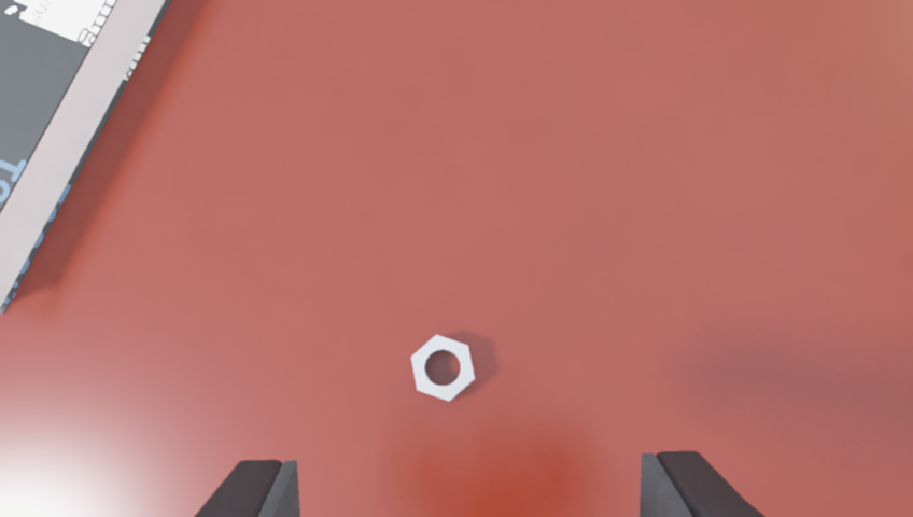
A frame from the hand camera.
Question: how far is the hand from point 488,9 at the finger tips
A: 45 centimeters B: 21 centimeters C: 97 centimeters
Answer: B

Question: Compared with the jaws, is the nut at 425,357 on the left or the right?
A: right B: left
Answer: B

Question: side-to-side offset of point 51,451 from fingertips
A: right 14 centimeters B: left 14 centimeters
Answer: B

Question: How far forward until the jaws are level with the nut at 425,357?
A: 11 centimeters B: 7 centimeters
Answer: A

Question: how far from point 558,498 are the gripper tips right now
A: 12 centimeters B: 42 centimeters C: 23 centimeters
Answer: A

